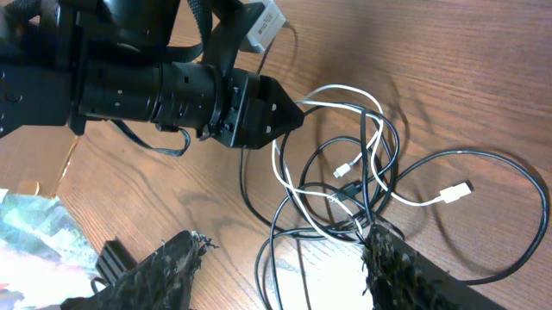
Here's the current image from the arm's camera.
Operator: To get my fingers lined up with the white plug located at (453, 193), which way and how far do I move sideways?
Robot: That's 18.8 cm right.
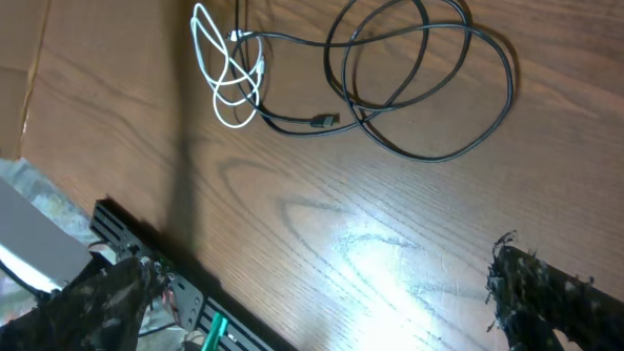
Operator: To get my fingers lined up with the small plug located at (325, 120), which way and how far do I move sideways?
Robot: That's 1.5 cm right.
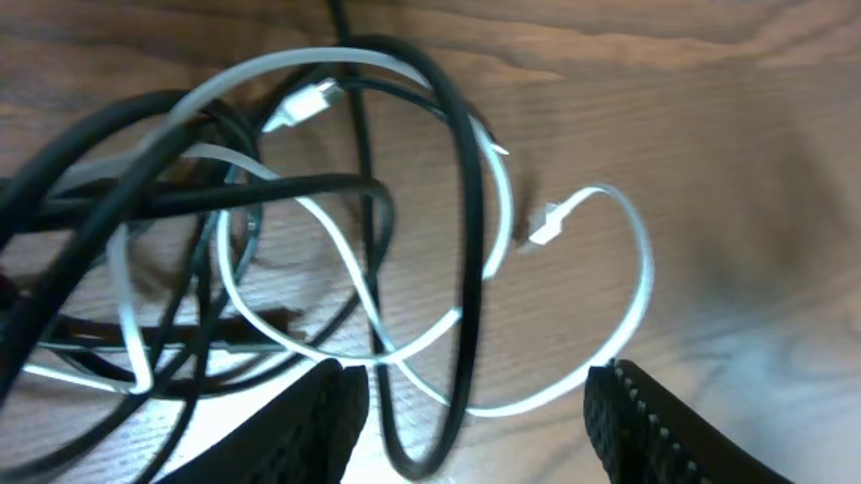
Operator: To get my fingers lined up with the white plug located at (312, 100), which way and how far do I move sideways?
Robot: That's 6.0 cm left.
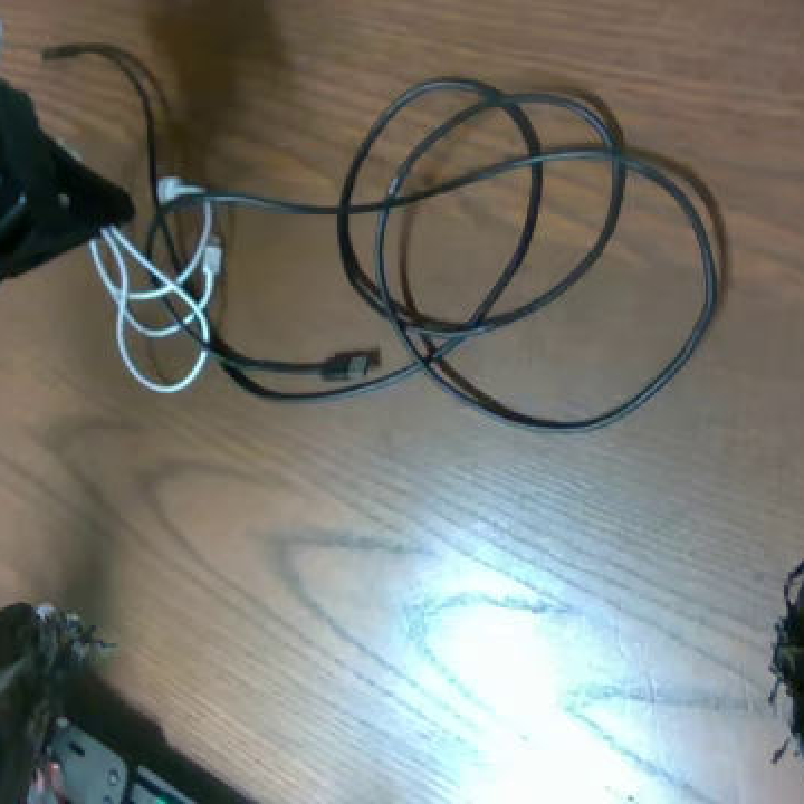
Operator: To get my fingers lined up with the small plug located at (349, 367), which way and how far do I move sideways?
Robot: That's 3.1 cm left.
